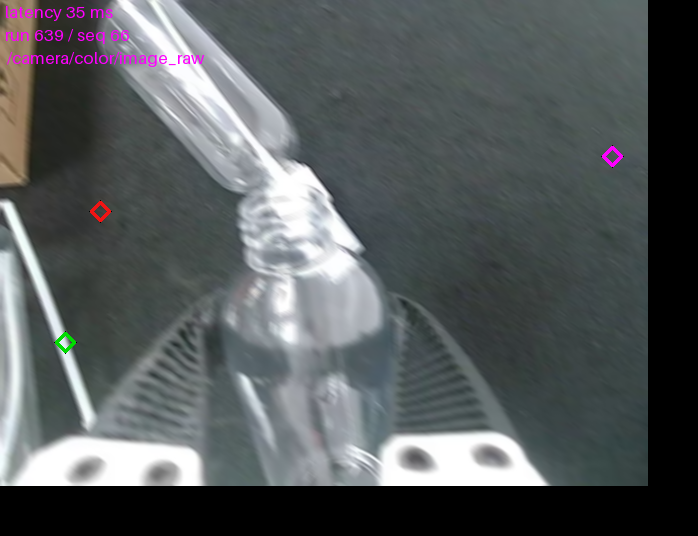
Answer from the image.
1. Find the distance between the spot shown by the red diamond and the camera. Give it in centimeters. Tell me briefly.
I'd say 18.9 centimeters.
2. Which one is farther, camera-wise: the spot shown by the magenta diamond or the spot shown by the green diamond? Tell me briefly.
I'd go with the spot shown by the magenta diamond.
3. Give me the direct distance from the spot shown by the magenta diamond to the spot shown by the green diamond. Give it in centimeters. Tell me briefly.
25.7 centimeters
